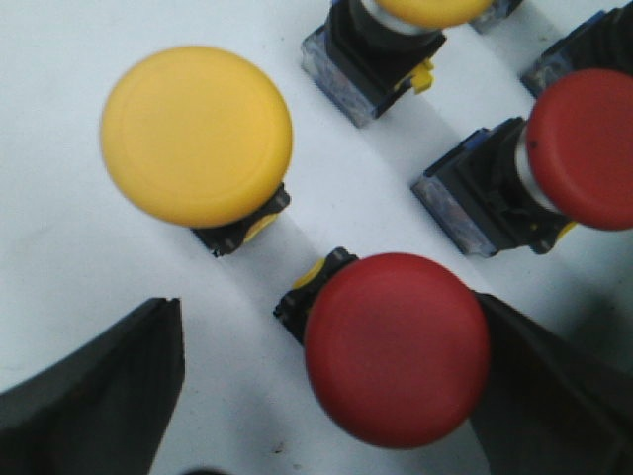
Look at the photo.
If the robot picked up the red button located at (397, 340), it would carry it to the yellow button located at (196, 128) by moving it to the left in the frame.
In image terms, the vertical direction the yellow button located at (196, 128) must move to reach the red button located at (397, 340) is down.
